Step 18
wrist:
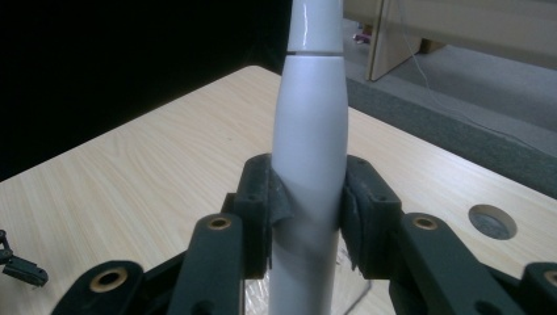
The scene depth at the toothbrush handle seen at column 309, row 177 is 86mm.
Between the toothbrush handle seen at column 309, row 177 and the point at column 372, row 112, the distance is 1617mm.
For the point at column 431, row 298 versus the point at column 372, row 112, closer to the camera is the point at column 431, row 298.
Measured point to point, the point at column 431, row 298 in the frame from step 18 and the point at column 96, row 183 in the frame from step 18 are 478mm apart.
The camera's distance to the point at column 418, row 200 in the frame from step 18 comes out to 364mm.
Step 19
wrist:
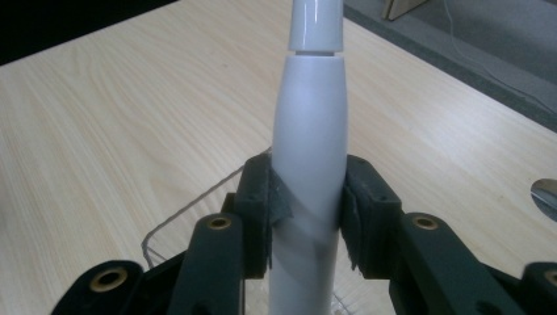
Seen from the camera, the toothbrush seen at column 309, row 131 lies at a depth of 82mm.
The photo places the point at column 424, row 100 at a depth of 332mm.
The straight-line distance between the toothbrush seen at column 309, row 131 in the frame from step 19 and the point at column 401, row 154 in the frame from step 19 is 238mm.
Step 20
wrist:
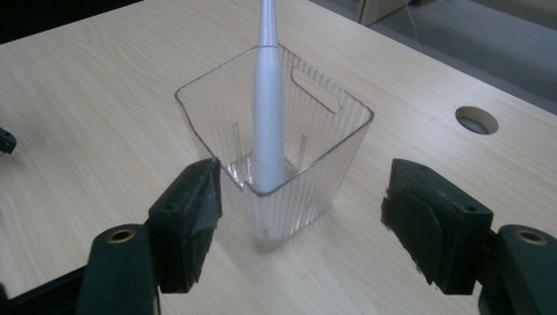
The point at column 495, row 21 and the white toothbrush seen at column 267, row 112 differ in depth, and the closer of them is the white toothbrush seen at column 267, row 112.
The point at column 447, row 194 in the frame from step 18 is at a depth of 368mm.
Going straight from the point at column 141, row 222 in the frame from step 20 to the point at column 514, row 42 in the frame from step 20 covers 2180mm.
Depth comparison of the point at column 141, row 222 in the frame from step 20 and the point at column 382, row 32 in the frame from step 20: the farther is the point at column 382, row 32 in the frame from step 20.
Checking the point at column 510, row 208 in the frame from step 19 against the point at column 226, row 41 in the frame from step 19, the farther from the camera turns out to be the point at column 226, row 41 in the frame from step 19.
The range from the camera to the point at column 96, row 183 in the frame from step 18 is 425mm.
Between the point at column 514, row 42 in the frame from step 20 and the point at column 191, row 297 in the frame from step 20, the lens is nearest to the point at column 191, row 297 in the frame from step 20.
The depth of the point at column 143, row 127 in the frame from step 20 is 321mm.
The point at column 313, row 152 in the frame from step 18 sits 84mm from the camera.
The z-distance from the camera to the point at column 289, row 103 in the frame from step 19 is 83mm.
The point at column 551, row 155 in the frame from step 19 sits 288mm from the camera.
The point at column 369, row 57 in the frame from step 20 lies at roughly 421mm from the camera.
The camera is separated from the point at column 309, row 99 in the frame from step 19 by 81mm.
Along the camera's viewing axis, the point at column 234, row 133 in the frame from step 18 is 488mm out.
